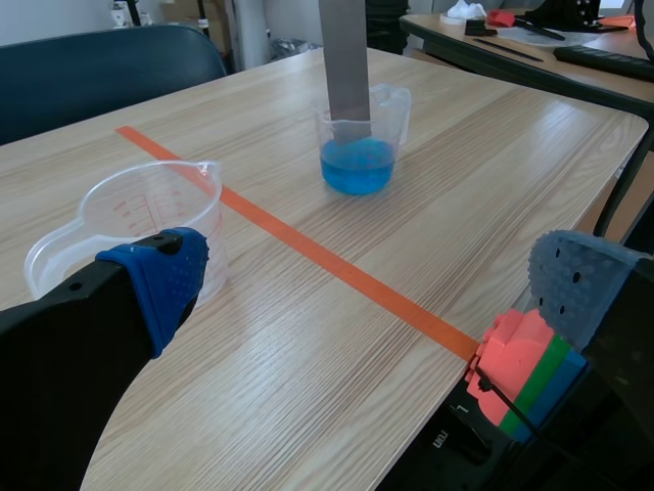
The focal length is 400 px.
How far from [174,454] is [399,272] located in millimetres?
209

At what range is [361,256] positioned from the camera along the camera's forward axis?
354 mm

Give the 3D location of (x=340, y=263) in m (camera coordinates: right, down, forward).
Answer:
(0.009, 0.009, 0.346)

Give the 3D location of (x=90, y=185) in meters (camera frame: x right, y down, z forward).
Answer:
(-0.262, -0.073, 0.435)

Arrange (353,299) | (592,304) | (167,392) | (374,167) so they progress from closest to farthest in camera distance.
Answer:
(592,304), (167,392), (353,299), (374,167)

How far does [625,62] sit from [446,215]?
545 mm

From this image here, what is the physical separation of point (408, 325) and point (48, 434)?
25.6cm

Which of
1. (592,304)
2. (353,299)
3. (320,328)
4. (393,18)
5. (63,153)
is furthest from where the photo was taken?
(393,18)

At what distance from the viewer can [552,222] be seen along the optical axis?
392 mm

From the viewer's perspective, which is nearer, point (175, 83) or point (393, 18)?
point (175, 83)

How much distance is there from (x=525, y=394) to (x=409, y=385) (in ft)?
0.23

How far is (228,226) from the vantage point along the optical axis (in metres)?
0.38

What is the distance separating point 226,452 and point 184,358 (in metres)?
0.07

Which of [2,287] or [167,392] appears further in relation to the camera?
[2,287]

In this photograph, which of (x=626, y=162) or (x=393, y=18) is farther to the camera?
(x=393, y=18)

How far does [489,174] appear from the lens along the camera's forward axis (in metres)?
0.46

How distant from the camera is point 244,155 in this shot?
19.22 inches

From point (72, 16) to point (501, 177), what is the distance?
6.708ft

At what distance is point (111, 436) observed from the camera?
0.23 meters

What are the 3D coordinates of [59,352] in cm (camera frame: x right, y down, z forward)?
(-4.5, 1.6, 6.5)

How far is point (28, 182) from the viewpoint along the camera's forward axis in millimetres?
440

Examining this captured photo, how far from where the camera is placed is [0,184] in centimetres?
43.6

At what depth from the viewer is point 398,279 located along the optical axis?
0.33m
